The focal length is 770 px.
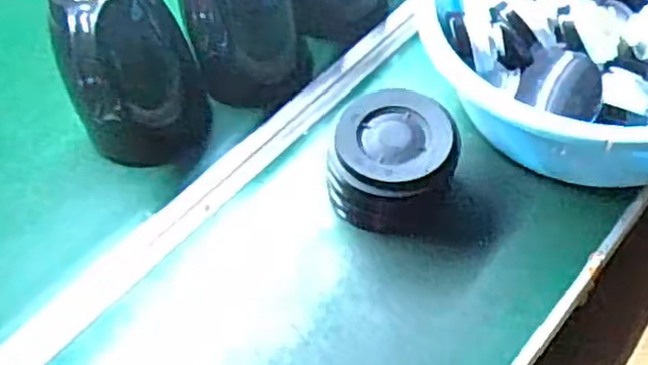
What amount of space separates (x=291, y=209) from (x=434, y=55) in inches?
9.77

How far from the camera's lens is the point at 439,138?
2.365ft

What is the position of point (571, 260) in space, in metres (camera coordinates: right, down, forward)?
(0.232, 0.074, 0.712)

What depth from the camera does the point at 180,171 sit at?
0.89 m

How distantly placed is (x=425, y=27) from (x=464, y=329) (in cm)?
28.5

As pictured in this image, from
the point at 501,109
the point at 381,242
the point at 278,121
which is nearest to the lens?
the point at 501,109

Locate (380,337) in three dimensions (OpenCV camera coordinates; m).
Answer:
(0.050, 0.136, 0.688)

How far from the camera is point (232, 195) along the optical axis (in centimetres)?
82.4

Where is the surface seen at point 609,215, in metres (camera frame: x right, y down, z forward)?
(0.278, 0.033, 0.735)

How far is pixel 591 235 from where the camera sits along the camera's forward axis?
726 millimetres

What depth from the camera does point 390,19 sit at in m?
0.93

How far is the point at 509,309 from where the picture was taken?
2.244 ft

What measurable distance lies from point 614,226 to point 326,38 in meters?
0.40

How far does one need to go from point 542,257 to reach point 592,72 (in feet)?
0.59

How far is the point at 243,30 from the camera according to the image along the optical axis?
835 millimetres

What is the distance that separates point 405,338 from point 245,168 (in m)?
0.26

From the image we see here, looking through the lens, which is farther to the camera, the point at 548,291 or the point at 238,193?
the point at 238,193

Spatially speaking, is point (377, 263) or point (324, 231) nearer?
point (377, 263)

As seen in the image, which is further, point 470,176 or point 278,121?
point 278,121

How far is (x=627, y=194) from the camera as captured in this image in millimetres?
742

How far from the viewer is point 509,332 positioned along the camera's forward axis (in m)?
0.67

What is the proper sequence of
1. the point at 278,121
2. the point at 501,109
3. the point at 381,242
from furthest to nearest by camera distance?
1. the point at 278,121
2. the point at 381,242
3. the point at 501,109

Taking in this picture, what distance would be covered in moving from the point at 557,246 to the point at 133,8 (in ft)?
1.54
